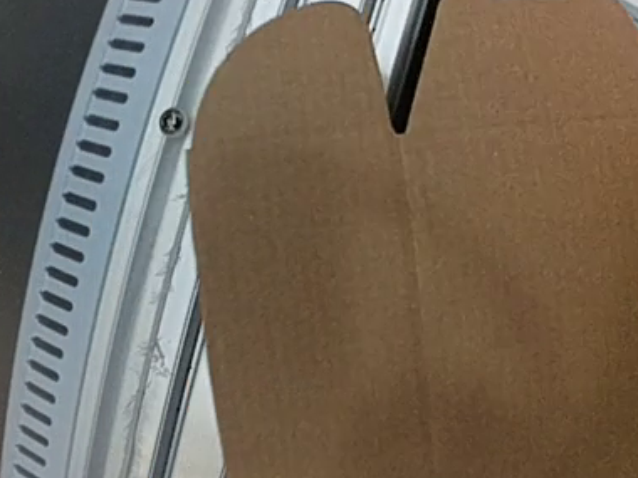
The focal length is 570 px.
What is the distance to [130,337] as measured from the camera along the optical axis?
0.714 feet

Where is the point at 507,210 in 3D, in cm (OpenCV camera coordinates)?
(5.6, -0.8, 16.4)

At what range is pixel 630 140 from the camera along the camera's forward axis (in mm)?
166

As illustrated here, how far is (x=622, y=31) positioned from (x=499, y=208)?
8.0cm

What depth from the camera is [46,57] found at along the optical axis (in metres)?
0.229

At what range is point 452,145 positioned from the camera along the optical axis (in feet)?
0.536

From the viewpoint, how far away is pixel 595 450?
0.165 metres

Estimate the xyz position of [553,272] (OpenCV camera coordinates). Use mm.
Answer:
(71, 10, 164)

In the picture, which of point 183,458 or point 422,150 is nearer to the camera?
point 422,150

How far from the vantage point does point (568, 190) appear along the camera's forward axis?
0.165 m

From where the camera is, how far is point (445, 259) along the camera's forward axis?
0.531ft

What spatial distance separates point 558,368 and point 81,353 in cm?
18.4

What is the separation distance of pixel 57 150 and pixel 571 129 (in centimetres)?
20.0

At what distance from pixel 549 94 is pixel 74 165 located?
0.184 meters

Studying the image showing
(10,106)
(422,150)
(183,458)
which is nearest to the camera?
(422,150)

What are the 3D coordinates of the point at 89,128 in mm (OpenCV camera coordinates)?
(-95, -46, 223)

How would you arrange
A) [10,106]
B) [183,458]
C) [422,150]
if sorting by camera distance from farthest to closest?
[10,106] > [183,458] > [422,150]

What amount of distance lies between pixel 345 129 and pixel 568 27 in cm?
8.4

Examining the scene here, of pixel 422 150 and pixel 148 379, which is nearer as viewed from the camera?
pixel 422 150

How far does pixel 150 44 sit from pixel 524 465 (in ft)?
0.682

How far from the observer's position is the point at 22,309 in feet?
0.756

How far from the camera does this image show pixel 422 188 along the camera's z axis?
0.531ft
